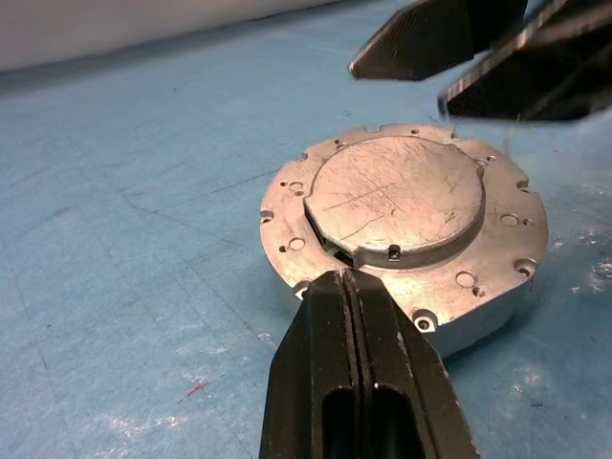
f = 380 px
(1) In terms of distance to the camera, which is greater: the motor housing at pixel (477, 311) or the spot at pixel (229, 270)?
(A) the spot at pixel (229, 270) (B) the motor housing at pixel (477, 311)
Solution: (A) the spot at pixel (229, 270)
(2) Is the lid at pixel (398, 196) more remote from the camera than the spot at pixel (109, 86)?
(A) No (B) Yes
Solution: (A) No
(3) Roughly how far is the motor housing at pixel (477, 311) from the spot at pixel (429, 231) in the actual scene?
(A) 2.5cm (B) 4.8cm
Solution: (A) 2.5cm
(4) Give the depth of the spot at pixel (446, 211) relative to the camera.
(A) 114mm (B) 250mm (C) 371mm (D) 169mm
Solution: (A) 114mm
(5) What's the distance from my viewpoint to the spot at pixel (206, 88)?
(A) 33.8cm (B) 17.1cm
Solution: (A) 33.8cm
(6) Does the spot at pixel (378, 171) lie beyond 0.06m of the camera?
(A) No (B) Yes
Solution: (B) Yes
